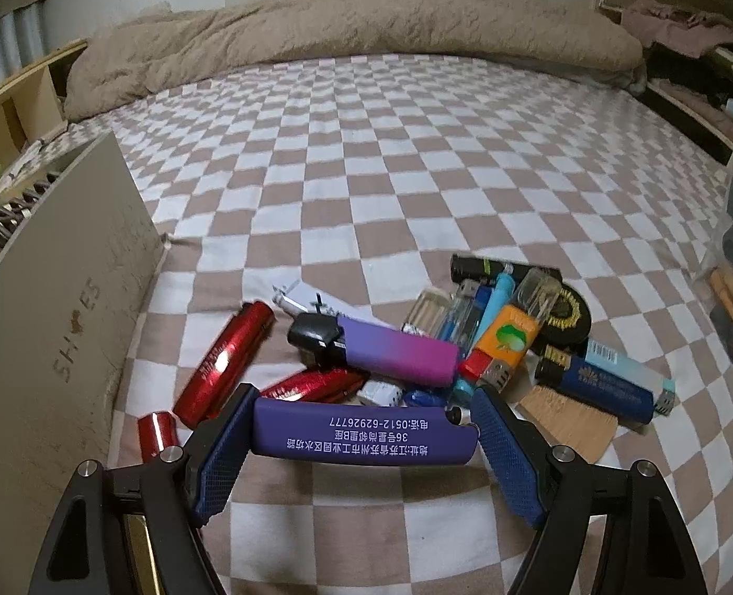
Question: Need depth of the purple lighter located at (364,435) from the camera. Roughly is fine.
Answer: 0.10 m.

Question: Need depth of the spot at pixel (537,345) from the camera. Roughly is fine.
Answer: 0.16 m.

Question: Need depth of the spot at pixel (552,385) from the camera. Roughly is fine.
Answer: 0.14 m.

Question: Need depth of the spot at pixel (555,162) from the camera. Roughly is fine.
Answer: 0.31 m.

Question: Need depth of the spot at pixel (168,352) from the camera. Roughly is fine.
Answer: 0.17 m.

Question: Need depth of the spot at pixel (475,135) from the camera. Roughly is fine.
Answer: 0.34 m.

